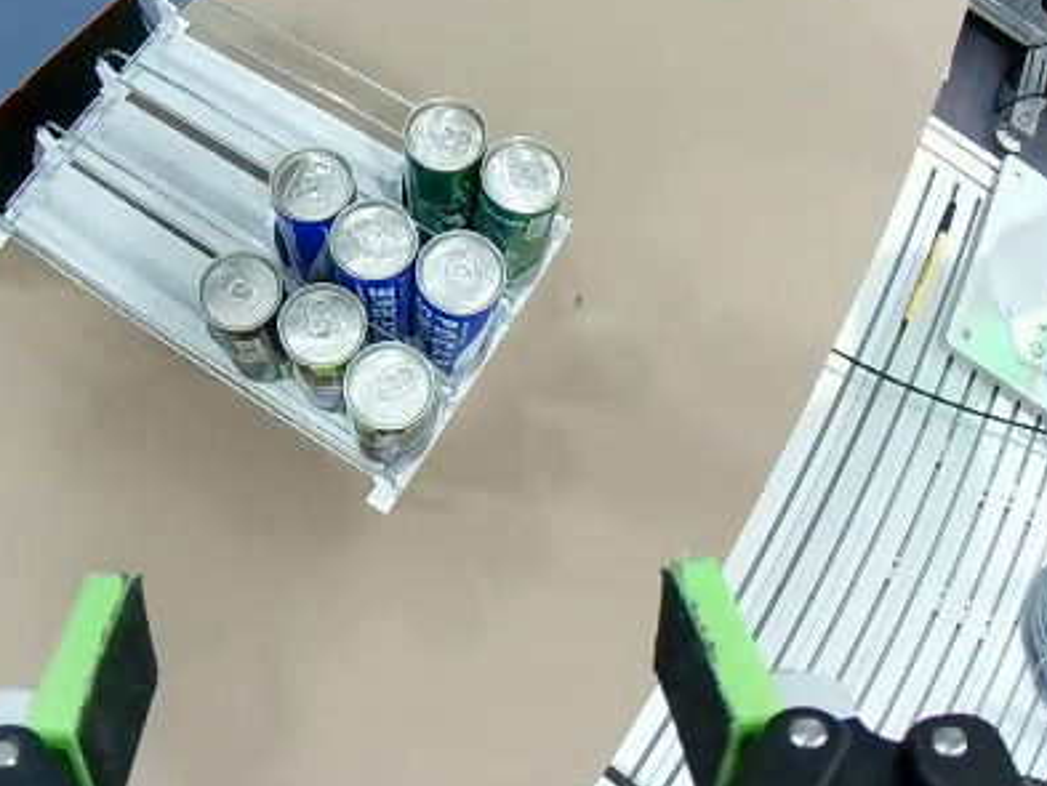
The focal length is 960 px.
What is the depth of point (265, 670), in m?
0.598
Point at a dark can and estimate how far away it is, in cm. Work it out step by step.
Location: (376, 241)
Opposite edges: (337, 270), (411, 270)
Apparent size = 411 - 337 = 74 px
Actual size ≈ 4.3 cm
Distance = focal length × actual size / apparent size = 960 × 4.3 / 74 = 55.8 cm
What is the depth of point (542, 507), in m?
0.638
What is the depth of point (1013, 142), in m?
1.748
